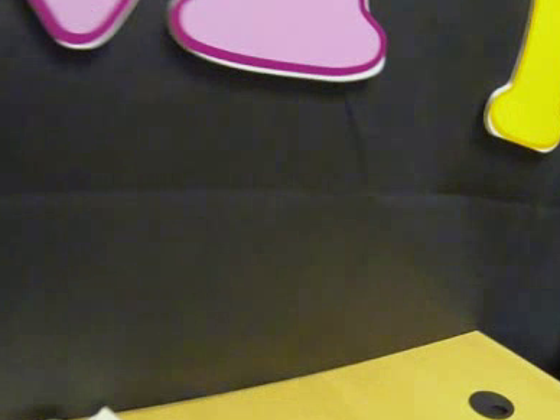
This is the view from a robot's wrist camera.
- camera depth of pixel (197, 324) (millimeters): 316
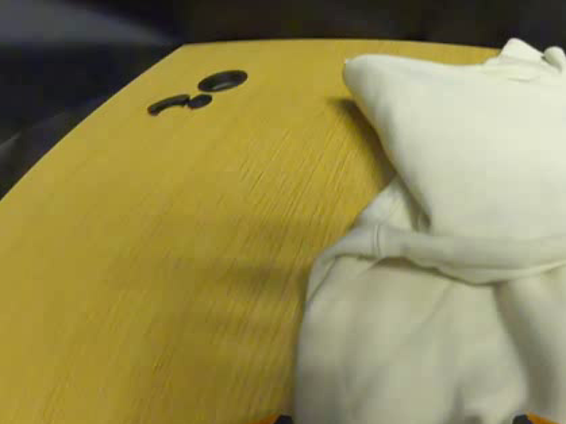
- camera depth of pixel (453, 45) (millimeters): 451
